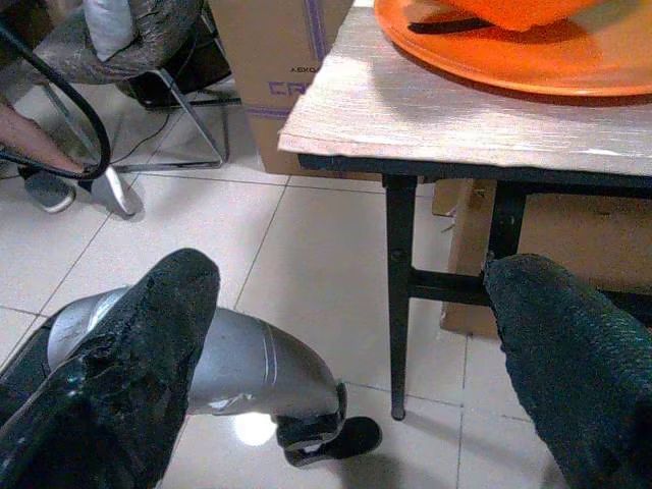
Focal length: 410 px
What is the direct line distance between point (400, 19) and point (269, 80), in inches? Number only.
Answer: 29.8
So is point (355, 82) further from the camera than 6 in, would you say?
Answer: yes
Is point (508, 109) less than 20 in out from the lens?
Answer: yes
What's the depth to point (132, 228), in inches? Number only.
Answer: 45.9
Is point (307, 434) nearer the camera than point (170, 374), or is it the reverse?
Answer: point (170, 374)
